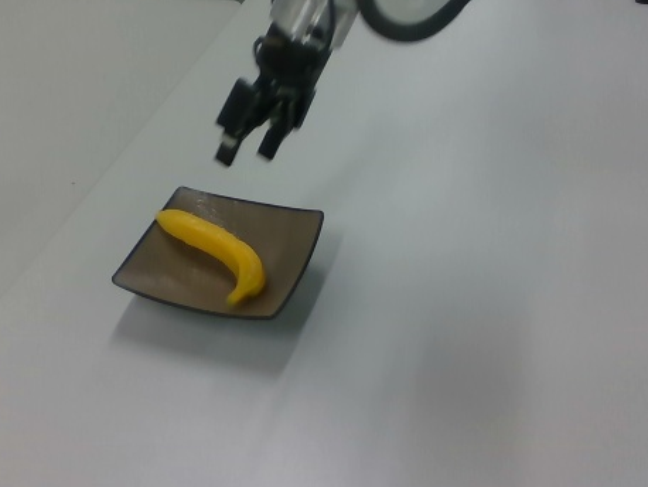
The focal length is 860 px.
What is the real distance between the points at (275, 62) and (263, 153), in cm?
14.9
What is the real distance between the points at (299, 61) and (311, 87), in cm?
3.9
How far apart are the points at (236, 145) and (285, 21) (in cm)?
14.4
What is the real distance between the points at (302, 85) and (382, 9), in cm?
16.6
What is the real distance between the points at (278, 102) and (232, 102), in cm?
5.7
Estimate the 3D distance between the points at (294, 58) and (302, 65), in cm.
1.2
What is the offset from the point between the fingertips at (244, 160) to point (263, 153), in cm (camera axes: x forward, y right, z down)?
3.4, 2.5, -1.0
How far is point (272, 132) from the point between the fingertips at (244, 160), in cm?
5.5
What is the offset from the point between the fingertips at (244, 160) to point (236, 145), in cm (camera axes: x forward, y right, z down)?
-5.7, -0.9, -1.5
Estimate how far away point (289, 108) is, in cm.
98.2
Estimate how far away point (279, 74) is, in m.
0.931
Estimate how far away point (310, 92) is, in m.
1.017
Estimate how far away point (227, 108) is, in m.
0.931
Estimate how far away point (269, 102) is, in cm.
95.5
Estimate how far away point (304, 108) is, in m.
1.030
